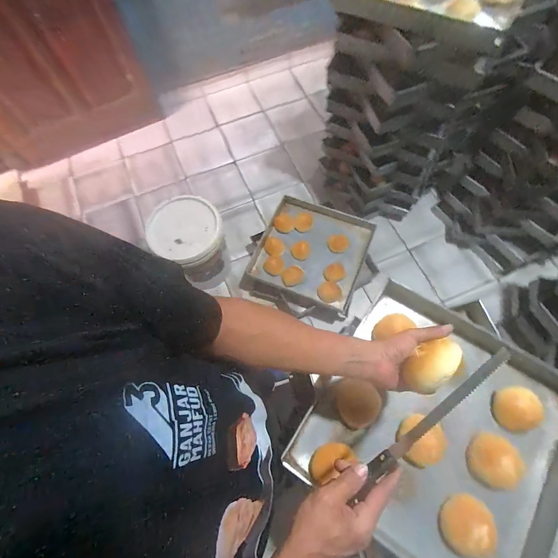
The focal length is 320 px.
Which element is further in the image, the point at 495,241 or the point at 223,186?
the point at 223,186

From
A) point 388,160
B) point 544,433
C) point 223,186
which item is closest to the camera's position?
point 544,433

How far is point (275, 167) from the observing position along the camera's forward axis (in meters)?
1.908

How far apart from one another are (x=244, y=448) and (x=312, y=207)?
4.512 feet

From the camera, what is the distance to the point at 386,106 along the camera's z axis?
1.169m

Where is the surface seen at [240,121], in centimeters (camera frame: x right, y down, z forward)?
(-24.2, -99.8, 203.7)

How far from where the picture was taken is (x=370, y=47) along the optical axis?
101.9 centimetres

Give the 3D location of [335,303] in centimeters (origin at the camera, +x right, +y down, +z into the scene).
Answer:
(25.0, 11.0, 142.6)

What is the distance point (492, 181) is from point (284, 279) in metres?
1.024

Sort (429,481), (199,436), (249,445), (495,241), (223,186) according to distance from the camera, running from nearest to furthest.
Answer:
(199,436), (249,445), (429,481), (495,241), (223,186)

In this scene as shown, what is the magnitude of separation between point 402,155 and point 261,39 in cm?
140.8

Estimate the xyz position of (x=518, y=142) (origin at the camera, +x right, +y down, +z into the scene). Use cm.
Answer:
(96.1, -54.7, 128.6)

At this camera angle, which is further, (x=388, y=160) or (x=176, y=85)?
(x=176, y=85)

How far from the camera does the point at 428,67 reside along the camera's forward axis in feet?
3.215

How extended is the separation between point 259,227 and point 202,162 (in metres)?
0.691

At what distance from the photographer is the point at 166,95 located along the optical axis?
2159mm

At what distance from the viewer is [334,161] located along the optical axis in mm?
1588

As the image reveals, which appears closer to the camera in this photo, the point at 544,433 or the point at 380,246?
the point at 544,433

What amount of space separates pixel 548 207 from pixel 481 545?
1297mm

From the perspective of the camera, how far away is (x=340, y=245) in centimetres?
155.2

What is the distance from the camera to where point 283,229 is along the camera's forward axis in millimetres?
1587

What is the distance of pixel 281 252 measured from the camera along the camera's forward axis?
147.8 centimetres

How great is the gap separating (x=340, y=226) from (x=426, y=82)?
2.255 ft
